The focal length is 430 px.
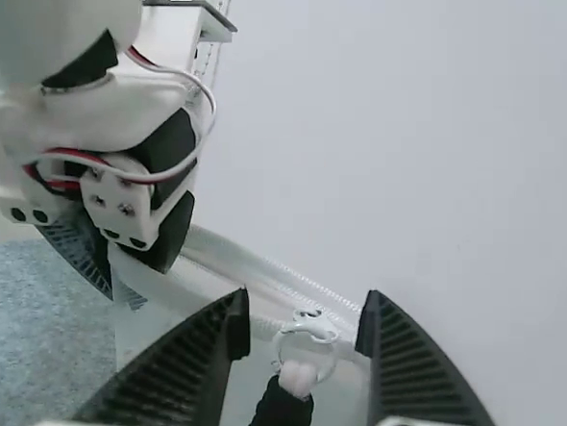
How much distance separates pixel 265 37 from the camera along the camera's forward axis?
1.737 feet

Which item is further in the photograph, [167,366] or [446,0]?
[446,0]

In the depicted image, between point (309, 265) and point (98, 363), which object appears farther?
point (309, 265)

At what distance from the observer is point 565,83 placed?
361 mm

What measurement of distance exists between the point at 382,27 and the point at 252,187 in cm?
23.9

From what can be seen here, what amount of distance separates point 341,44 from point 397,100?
0.304 feet

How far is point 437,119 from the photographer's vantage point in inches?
16.47

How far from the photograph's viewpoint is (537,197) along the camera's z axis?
0.370 metres

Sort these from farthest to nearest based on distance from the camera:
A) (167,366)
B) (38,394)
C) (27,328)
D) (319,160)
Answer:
(319,160), (27,328), (38,394), (167,366)

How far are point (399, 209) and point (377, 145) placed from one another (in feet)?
0.232

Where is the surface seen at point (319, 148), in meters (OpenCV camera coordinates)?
(0.041, -0.074, 0.495)

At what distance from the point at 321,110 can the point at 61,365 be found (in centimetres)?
35.9

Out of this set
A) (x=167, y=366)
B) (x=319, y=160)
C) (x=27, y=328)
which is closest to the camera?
(x=167, y=366)

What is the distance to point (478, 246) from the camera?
398 mm

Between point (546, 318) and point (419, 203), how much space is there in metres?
0.147

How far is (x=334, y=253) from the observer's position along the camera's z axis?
19.14 inches

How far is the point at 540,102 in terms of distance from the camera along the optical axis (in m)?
0.371

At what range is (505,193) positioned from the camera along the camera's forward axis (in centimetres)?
38.5

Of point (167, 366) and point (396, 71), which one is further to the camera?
point (396, 71)

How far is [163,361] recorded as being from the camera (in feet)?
0.315

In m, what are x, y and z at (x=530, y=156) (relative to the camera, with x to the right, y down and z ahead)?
(0.212, -0.049, 0.374)

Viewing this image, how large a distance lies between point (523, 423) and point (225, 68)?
508 mm

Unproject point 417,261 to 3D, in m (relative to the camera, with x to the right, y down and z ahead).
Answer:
(0.134, 0.048, 0.432)
